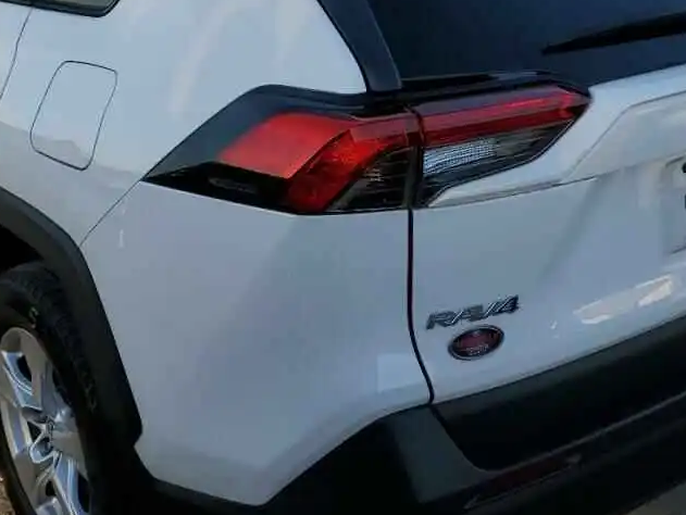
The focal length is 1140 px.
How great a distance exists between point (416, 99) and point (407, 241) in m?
0.24

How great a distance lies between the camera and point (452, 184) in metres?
1.90

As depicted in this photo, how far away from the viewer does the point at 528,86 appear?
6.45 ft

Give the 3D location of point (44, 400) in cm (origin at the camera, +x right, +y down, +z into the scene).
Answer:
(-73, 35, 275)

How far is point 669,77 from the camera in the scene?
7.03 feet

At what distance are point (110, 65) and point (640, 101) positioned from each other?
1027mm

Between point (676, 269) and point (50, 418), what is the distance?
1.49 meters

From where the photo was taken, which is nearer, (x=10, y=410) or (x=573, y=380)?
(x=573, y=380)

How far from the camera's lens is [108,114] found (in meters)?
2.23

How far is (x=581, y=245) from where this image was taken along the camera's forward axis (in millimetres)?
2082

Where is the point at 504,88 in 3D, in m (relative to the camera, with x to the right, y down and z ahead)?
(0.28, -0.29, 1.95)

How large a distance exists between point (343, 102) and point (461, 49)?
267mm

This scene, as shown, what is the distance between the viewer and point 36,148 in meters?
2.45

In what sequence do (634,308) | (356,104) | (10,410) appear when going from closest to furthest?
(356,104)
(634,308)
(10,410)

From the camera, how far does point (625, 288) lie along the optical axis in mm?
2183

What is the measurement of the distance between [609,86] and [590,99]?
0.23 feet

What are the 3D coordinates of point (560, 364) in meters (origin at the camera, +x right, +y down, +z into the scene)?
(0.40, 0.20, 2.11)

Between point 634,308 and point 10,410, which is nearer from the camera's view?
point 634,308

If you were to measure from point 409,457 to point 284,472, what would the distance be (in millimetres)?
248

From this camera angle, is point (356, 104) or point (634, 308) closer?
point (356, 104)

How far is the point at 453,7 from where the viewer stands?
204 cm

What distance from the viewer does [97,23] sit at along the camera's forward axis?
233 cm

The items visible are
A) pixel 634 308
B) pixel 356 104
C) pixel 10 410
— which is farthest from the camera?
pixel 10 410
